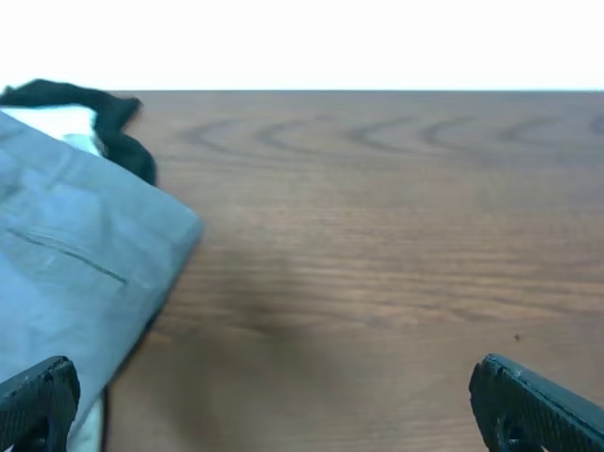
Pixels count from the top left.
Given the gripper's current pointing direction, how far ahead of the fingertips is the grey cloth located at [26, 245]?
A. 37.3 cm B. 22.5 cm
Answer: B.
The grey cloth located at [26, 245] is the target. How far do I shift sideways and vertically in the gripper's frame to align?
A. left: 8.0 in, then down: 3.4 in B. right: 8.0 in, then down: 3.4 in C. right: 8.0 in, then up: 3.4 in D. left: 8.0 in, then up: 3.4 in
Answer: A.
